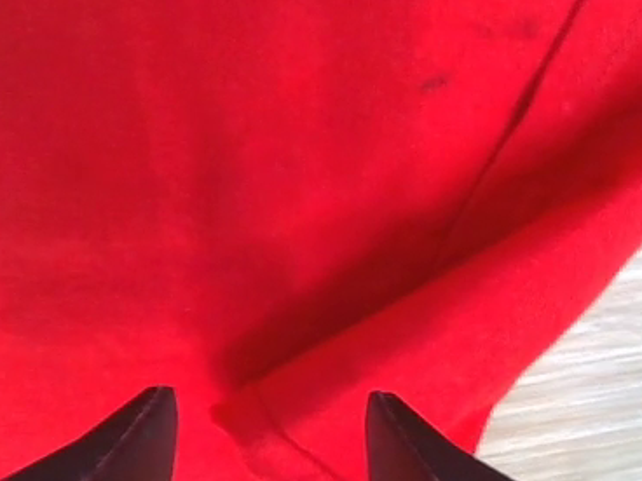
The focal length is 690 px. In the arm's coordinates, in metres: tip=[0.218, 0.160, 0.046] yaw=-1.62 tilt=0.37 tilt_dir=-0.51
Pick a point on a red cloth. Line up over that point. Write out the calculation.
Red cloth: at (274, 162)
Where the gripper would land: (245, 322)
Offset right in the image ≈ 0.007 m
Offset up in the image ≈ 0.043 m
Image right, in the arm's axes = (cos(yaw), sin(yaw)) = (cos(-1.62), sin(-1.62)) = (-0.049, -0.999)
Image up, in the arm's axes = (-sin(yaw), cos(yaw)) = (0.999, -0.049)
Move = offset right · image right + offset up · image up = 0.007 · (-0.049, -0.999) + 0.043 · (0.999, -0.049) = (0.043, -0.009) m
Goal = tip + move = (0.218, 0.160) + (0.043, -0.009) = (0.261, 0.151) m
Length of the move = √(0.043² + (-0.009)²) = 0.044 m
Lined up to begin with (within 0.02 m)? 0.044 ≥ 0.02, so no
